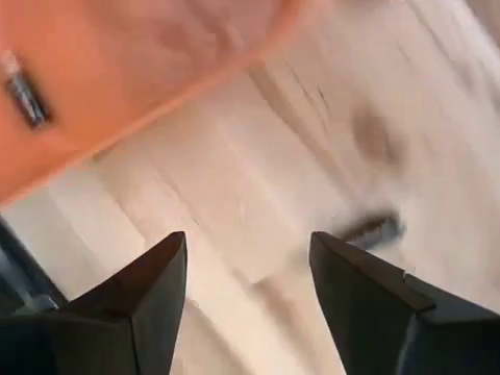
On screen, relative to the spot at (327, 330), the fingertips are higher.
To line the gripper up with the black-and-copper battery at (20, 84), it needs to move 14.2 cm left.
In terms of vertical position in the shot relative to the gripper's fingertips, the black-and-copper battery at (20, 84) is further up.
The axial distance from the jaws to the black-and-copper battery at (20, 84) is 13.2 cm.
